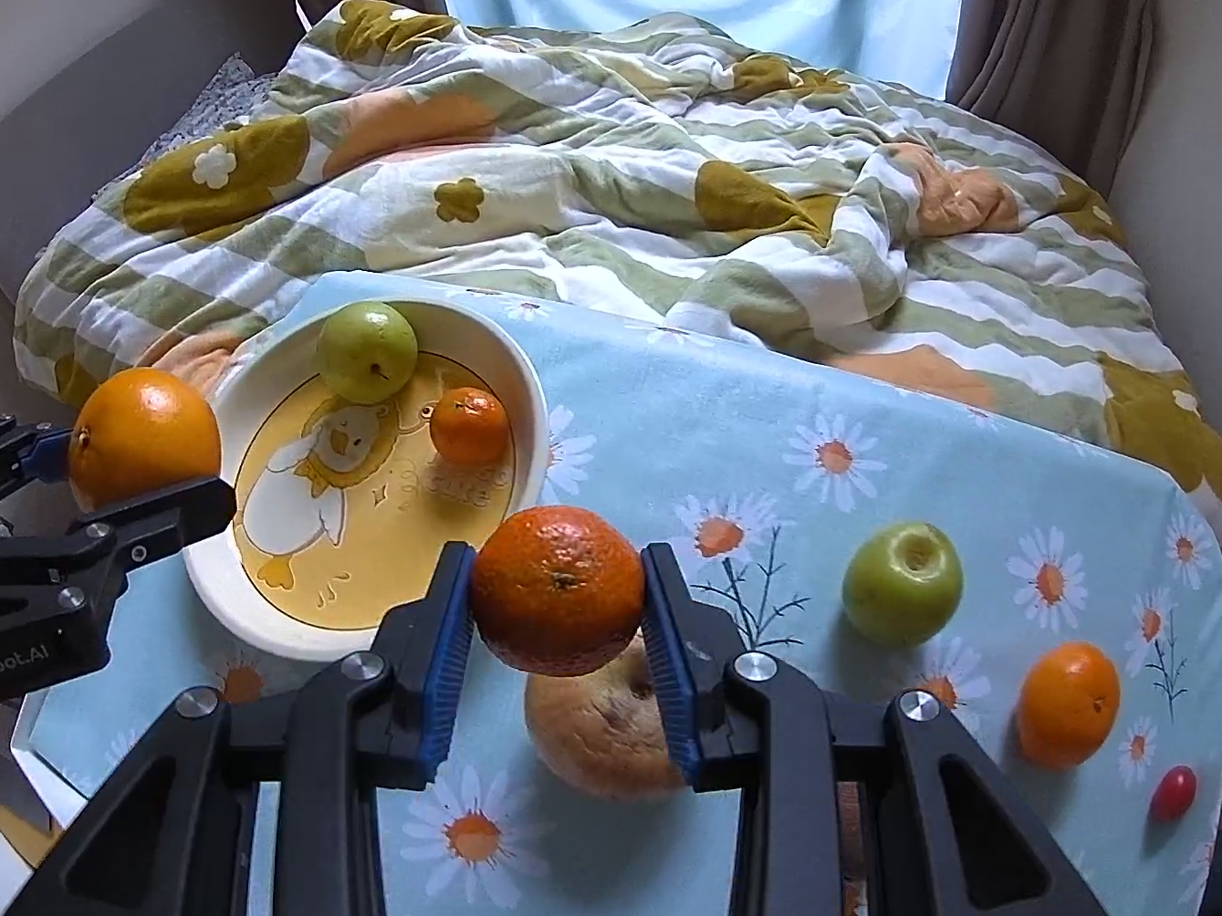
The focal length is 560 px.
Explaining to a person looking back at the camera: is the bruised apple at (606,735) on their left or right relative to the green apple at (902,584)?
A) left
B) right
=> B
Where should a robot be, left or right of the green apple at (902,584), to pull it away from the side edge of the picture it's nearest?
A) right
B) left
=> B
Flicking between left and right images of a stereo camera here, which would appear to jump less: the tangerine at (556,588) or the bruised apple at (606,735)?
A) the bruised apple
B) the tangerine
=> A
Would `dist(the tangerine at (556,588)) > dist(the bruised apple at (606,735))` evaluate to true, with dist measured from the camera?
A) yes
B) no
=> B
